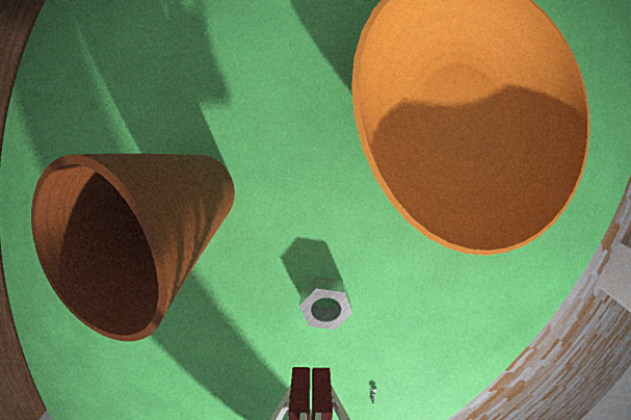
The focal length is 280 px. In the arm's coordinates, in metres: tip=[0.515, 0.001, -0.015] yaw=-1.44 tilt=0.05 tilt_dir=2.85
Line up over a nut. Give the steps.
Nut: at (325, 314)
Spot straight below the gripper: (314, 295)
Gap right in the picture ≈ 0.009 m
Gap up in the picture ≈ -0.010 m
Picture right, in the arm's axes = (cos(yaw), sin(yaw)) = (cos(-1.44), sin(-1.44)) = (0.130, -0.991)
Picture up, in the arm's axes = (-sin(yaw), cos(yaw)) = (0.991, 0.130)
Move = gap right × picture right + gap up × picture up = 0.009 × (0.130, -0.991) + (-0.010) × (0.991, 0.130) = (-0.009, -0.010) m
New position = tip + move = (0.515, 0.001) + (-0.009, -0.010) = (0.506, -0.009) m
Length of the move = √((-0.009)² + (-0.010)²) = 0.013 m
Lined up already (within 0.02 m)? 0.013 < 0.02, so yes
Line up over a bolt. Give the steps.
Bolt: at (373, 393)
Spot straight below the gripper: (314, 295)
Gap right in the picture ≈ 0.059 m
Gap up in the picture ≈ -0.114 m
Picture right, in the arm's axes = (cos(yaw), sin(yaw)) = (cos(-1.44), sin(-1.44)) = (0.130, -0.991)
Picture up, in the arm's axes = (-sin(yaw), cos(yaw)) = (0.991, 0.130)
Move = gap right × picture right + gap up × picture up = 0.059 × (0.130, -0.991) + (-0.114) × (0.991, 0.130) = (-0.105, -0.073) m
New position = tip + move = (0.515, 0.001) + (-0.105, -0.073) = (0.410, -0.072) m
Length of the move = √((-0.105)² + (-0.073)²) = 0.128 m
Lined up already (within 0.02 m)? 0.128 ≥ 0.02, so no
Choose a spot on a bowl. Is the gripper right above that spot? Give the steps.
Bowl: at (470, 112)
Spot straight below the gripper: (314, 295)
Gap right in the picture ≈ 0.098 m
Gap up in the picture ≈ 0.134 m
Picture right, in the arm's axes = (cos(yaw), sin(yaw)) = (cos(-1.44), sin(-1.44)) = (0.130, -0.991)
Picture up, in the arm's axes = (-sin(yaw), cos(yaw)) = (0.991, 0.130)
Move = gap right × picture right + gap up × picture up = 0.098 × (0.130, -0.991) + 0.134 × (0.991, 0.130) = (0.146, -0.080) m
New position = tip + move = (0.515, 0.001) + (0.146, -0.080) = (0.661, -0.079) m
Length of the move = √(0.146² + (-0.080)²) = 0.166 m
Lined up (within 0.02 m)? 0.166 ≥ 0.02, so no
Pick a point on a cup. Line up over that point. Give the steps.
Cup: at (111, 240)
Spot straight below the gripper: (314, 295)
Gap right in the picture ≈ -0.103 m
Gap up in the picture ≈ 0.066 m
Picture right, in the arm's axes = (cos(yaw), sin(yaw)) = (cos(-1.44), sin(-1.44)) = (0.130, -0.991)
Picture up, in the arm's axes = (-sin(yaw), cos(yaw)) = (0.991, 0.130)
Move = gap right × picture right + gap up × picture up = -0.103 × (0.130, -0.991) + 0.066 × (0.991, 0.130) = (0.052, 0.111) m
New position = tip + move = (0.515, 0.001) + (0.052, 0.111) = (0.567, 0.112) m
Length of the move = √(0.052² + 0.111²) = 0.123 m
Lined up already (within 0.02 m)? 0.123 ≥ 0.02, so no
